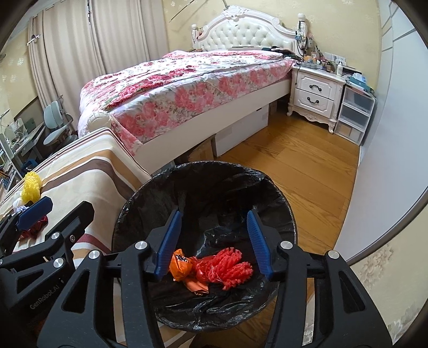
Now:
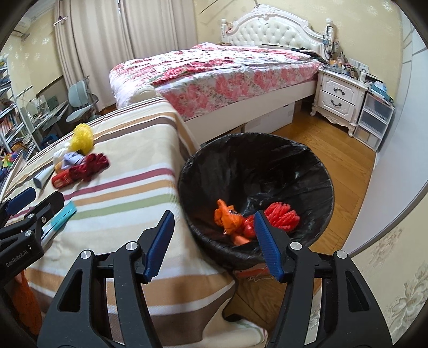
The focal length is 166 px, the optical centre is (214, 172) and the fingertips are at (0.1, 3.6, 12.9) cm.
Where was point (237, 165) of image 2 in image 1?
[186, 200]
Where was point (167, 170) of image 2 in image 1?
[85, 236]
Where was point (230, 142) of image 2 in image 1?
[173, 176]
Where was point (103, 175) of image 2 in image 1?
[44, 233]
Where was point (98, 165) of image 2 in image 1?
[39, 223]
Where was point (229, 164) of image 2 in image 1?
[175, 201]
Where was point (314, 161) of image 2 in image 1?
[275, 194]
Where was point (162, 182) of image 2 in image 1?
[80, 251]
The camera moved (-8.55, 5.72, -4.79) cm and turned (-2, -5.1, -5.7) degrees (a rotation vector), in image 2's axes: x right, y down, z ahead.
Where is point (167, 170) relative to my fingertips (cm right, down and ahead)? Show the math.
In image 1: (85, 236)
Lens distortion: too large to triangulate
Depth by eye ≈ 20.0 cm
Right of the camera ≈ -5.9 cm
Down from the camera ≈ -0.3 cm
Offset = (right, down, depth) − fingertips = (-5.9, -0.3, 20.0) − (0.1, 3.6, 12.9) = (-6.0, -3.9, 7.1) cm
Between the fingers? no
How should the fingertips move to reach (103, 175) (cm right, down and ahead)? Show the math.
In image 1: (44, 233)
Lens distortion: too large to triangulate
Depth by eye ≈ 20.1 cm
Right of the camera ≈ -16.2 cm
Down from the camera ≈ 0.3 cm
Offset = (right, down, depth) − fingertips = (-16.2, 0.3, 20.1) − (0.1, 3.6, 12.9) = (-16.3, -3.3, 7.2) cm
Between the fingers? no
